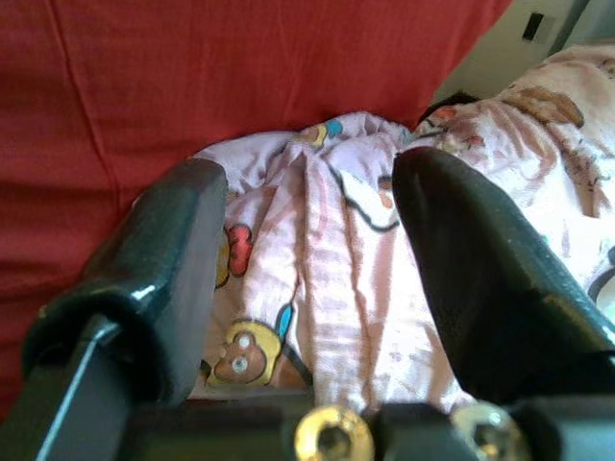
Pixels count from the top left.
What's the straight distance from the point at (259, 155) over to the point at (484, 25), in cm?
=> 43.2 cm
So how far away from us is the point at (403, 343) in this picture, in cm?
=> 37.7 cm
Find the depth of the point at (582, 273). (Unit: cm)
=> 43.6 cm
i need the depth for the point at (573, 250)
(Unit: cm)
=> 44.9 cm
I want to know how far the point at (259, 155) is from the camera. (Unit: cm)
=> 52.3 cm
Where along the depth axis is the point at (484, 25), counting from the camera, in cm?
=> 61.2 cm
